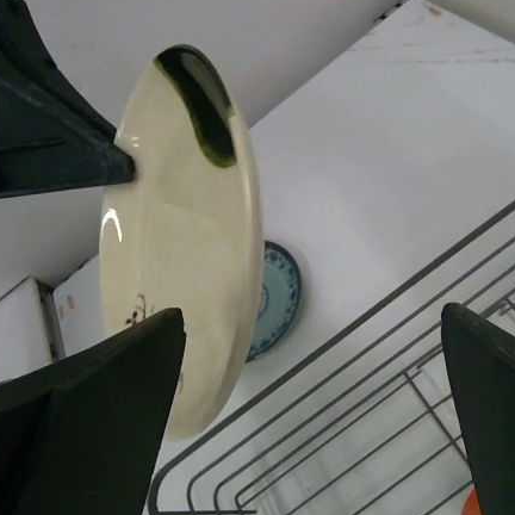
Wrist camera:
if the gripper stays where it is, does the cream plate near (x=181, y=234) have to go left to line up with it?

No.

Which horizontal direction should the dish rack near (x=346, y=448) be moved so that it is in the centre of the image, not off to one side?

Left.

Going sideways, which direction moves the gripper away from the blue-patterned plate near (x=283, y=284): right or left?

Right.

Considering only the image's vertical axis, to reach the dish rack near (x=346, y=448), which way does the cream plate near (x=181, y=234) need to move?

Down.

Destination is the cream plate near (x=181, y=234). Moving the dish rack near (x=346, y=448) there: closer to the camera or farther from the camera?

Closer.

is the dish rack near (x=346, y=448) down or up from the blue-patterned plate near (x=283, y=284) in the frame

Down.

